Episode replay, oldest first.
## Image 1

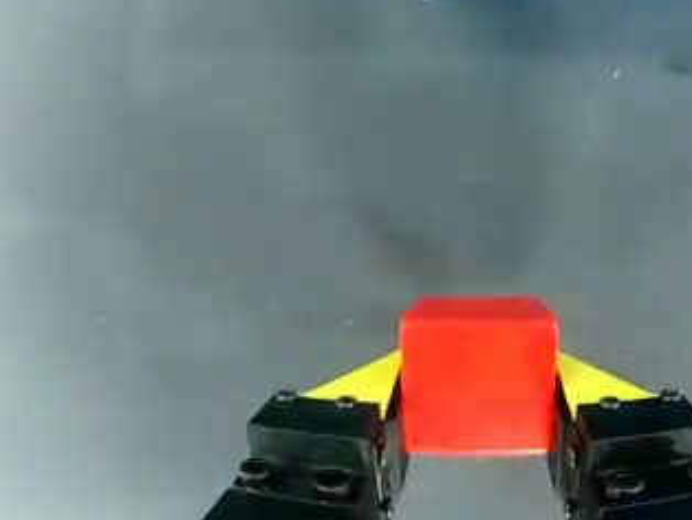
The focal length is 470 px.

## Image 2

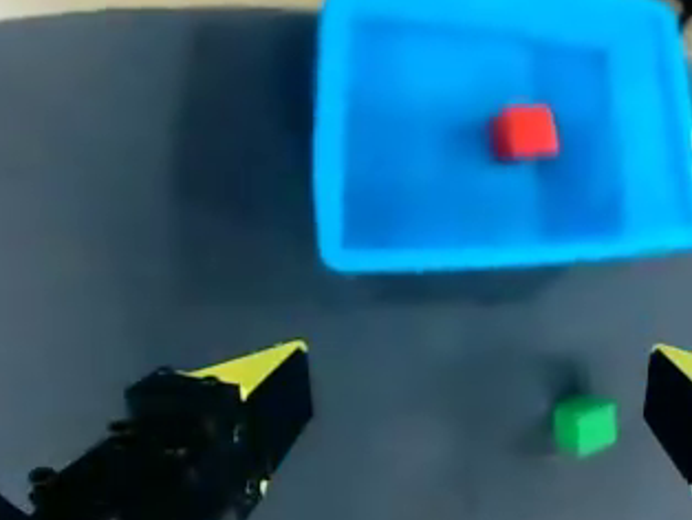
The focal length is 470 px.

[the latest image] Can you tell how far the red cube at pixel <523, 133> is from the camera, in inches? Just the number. 10
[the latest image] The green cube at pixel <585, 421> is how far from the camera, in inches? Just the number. 10
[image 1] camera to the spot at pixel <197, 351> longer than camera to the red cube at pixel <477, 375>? Yes
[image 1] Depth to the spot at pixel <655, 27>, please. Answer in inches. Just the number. 4
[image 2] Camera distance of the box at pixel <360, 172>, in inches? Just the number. 11
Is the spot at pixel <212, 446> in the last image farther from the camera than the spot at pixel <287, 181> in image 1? No
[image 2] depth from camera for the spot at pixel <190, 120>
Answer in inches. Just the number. 10
